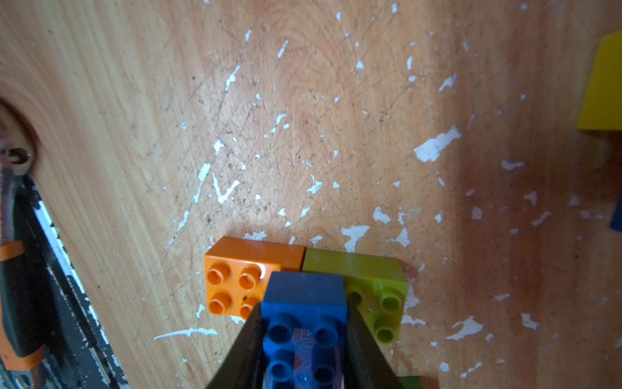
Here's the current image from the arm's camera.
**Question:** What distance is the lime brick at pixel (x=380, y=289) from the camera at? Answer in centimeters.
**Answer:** About 10.0 cm from the camera.

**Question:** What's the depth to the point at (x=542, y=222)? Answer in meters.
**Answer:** About 0.102 m from the camera.

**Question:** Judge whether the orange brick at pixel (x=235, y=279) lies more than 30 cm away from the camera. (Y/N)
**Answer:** N

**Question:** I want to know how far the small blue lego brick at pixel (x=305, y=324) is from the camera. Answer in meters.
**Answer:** Depth: 0.077 m.

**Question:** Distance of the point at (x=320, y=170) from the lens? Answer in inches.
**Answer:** It's roughly 4.3 in from the lens.

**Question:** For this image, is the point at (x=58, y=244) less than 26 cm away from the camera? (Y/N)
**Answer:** Y

